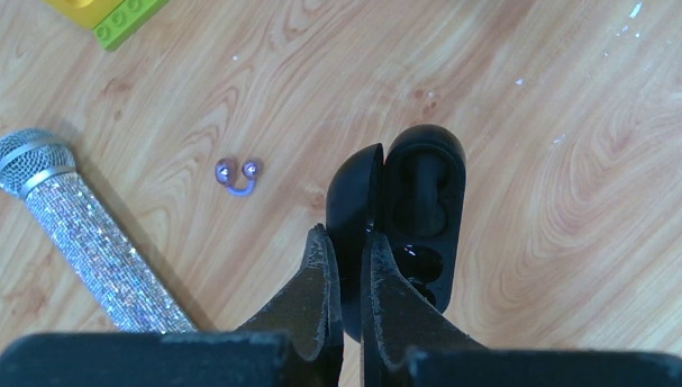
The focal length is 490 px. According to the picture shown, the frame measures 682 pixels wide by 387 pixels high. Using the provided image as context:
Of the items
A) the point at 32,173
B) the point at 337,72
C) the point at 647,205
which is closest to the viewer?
the point at 647,205

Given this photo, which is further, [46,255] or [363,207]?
[46,255]

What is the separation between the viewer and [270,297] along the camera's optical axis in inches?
12.99

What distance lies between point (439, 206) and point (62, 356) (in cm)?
11.7

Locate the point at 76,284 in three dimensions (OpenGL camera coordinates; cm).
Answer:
(-20.2, -6.9, -37.9)

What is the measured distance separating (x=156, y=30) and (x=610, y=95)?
0.298 m

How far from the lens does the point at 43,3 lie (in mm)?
375

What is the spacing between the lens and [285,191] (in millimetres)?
323

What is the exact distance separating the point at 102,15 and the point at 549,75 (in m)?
0.300

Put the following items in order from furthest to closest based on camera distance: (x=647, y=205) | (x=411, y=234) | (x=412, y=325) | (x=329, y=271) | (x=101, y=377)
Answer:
(x=647, y=205) → (x=411, y=234) → (x=329, y=271) → (x=412, y=325) → (x=101, y=377)

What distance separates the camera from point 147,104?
351 millimetres

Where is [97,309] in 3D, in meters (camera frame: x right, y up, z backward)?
(-0.185, -0.088, -0.374)

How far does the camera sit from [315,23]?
0.310 metres

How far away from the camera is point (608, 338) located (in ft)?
0.878

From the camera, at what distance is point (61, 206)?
13.07 inches

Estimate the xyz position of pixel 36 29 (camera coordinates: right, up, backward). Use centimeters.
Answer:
(-23.5, 12.6, -37.8)

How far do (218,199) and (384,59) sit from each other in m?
0.147

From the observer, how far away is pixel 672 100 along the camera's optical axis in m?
0.251

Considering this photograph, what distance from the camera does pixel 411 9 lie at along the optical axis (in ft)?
0.956

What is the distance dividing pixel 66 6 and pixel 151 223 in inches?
6.05

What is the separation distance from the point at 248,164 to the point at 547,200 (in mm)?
185

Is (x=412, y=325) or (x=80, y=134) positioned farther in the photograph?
(x=80, y=134)
